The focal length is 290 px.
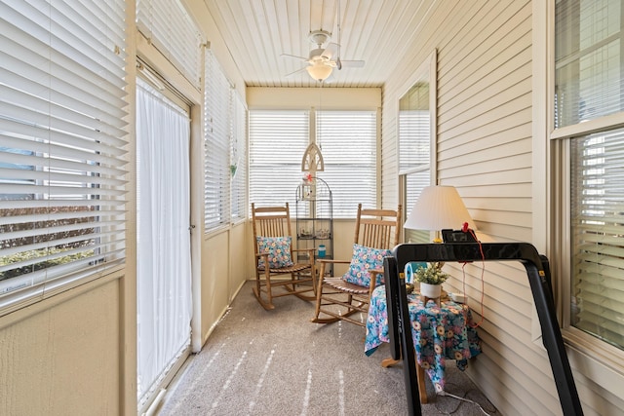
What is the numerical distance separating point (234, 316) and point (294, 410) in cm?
152

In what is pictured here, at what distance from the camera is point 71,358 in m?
1.06

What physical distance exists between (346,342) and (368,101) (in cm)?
349

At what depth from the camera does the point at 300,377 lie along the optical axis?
2096mm

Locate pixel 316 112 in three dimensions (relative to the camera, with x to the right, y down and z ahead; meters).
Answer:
(0.07, -1.50, 4.50)

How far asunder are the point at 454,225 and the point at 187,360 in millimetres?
2234

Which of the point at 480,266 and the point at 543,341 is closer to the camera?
the point at 543,341

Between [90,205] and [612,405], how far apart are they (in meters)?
2.14

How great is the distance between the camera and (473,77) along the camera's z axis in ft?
6.46

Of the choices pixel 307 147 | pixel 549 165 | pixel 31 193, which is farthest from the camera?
pixel 307 147

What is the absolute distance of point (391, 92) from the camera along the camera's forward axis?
3951mm

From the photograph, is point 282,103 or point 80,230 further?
point 282,103

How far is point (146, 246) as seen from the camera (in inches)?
65.3

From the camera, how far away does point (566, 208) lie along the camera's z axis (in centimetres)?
131

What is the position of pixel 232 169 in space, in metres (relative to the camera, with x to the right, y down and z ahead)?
(-0.97, -0.47, 3.49)

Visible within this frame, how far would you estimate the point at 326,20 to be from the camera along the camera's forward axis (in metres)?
2.79

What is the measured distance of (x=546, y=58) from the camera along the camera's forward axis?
132cm

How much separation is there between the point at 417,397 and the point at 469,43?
7.26 ft

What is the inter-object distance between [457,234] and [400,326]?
0.52 metres

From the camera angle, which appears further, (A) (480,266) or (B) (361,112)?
(B) (361,112)

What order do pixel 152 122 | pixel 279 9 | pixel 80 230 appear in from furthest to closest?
pixel 279 9
pixel 152 122
pixel 80 230

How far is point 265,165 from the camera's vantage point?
4.52 metres

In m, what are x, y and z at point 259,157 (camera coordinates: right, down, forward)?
(-0.82, -0.80, 4.52)
